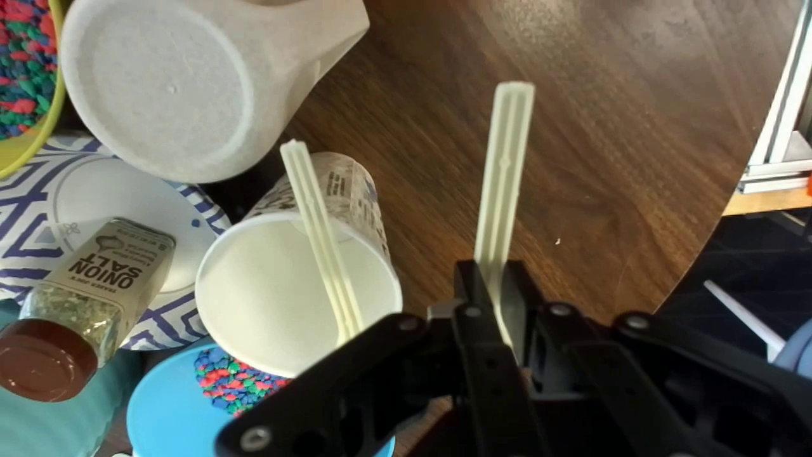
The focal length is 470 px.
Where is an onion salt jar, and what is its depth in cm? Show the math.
Location: (96, 286)
Edges: (18, 395), (143, 225)
Size in pixels = √((143 − 18)² + (395 − 225)²) = 211 px
Physical size ≈ 10.9 cm
Distance from the camera = focal length × physical size ÷ size in pixels = 470 × 10.9 ÷ 211 = 24.3 cm
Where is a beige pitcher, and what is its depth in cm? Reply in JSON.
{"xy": [172, 89], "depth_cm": 16.5}
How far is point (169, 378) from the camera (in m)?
0.313
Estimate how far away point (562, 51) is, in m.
0.262
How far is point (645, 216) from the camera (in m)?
0.315
